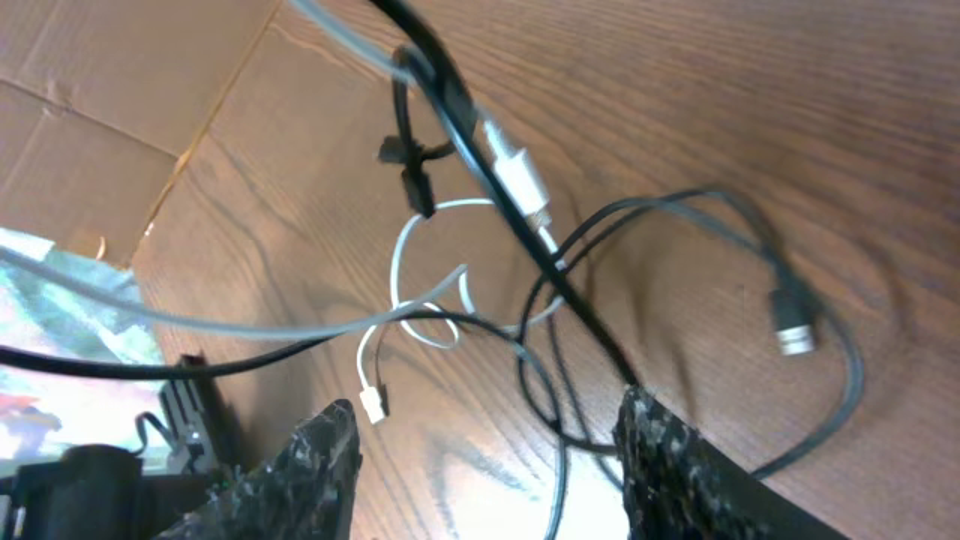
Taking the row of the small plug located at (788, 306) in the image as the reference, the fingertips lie below it.
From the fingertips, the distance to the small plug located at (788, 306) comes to 22.1 centimetres.
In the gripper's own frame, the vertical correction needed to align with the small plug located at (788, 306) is 4.9 centimetres down.
